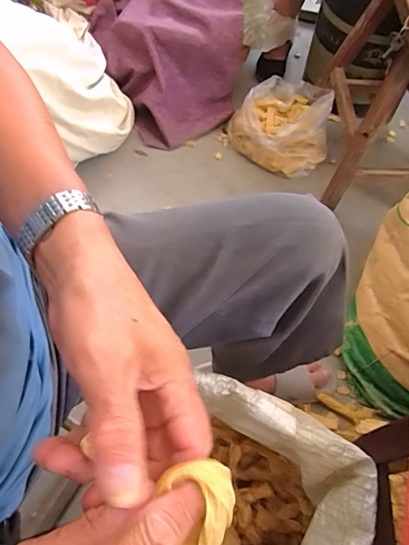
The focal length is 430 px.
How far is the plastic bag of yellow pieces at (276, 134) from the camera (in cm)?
109.5
